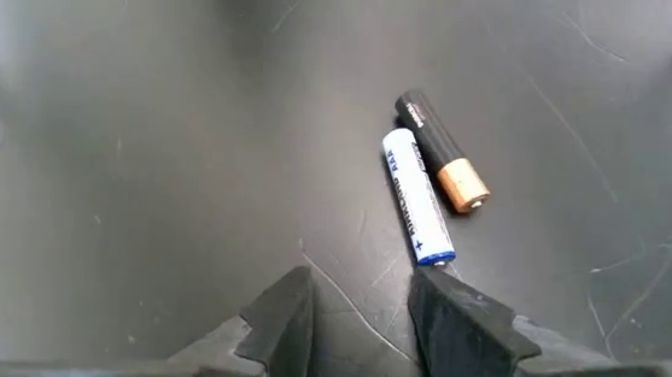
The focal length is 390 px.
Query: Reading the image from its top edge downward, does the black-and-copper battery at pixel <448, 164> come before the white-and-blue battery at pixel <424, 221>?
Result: yes
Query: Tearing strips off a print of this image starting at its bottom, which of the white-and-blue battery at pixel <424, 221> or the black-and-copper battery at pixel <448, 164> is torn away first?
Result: the white-and-blue battery
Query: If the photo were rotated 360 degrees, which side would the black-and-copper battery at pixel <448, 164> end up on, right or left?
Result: right
